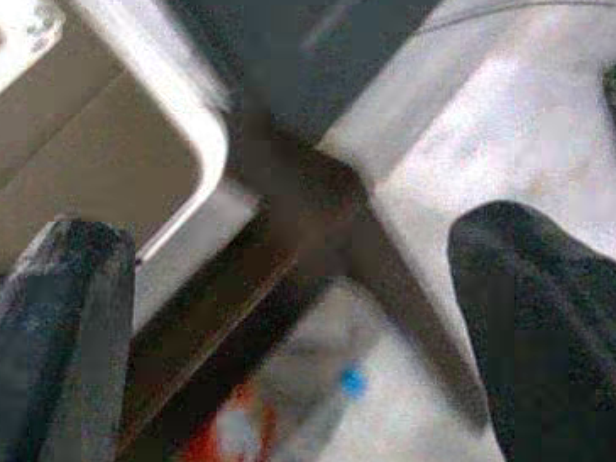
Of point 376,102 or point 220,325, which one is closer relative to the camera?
point 220,325

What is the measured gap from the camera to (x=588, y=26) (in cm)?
97.3

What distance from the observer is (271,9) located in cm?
94.6

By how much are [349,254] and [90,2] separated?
0.26 metres

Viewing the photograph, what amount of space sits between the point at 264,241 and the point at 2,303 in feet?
1.31

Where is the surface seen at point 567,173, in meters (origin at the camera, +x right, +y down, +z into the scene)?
(0.315, -0.071, 0.874)

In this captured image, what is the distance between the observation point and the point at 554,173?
2.892 ft

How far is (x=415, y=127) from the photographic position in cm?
101.6

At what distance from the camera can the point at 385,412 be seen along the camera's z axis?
32.26 inches

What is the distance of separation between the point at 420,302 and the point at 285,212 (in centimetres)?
17.3

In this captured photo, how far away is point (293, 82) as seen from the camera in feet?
3.32

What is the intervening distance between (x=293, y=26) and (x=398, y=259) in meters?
0.54

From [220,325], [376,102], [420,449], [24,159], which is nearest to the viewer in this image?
[24,159]

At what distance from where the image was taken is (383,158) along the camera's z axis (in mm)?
1016

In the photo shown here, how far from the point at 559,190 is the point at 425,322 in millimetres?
349

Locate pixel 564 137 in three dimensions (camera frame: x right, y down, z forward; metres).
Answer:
(0.321, -0.119, 0.900)

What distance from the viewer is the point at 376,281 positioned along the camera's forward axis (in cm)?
54.6

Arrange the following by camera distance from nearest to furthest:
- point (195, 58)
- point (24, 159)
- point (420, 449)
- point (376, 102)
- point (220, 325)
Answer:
point (24, 159) → point (220, 325) → point (420, 449) → point (195, 58) → point (376, 102)

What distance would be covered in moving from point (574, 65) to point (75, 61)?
79.5 cm

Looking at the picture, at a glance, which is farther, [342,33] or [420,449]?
[342,33]

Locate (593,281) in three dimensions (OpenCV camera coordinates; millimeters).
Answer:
(31, 5, 79)

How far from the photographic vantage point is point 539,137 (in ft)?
3.00
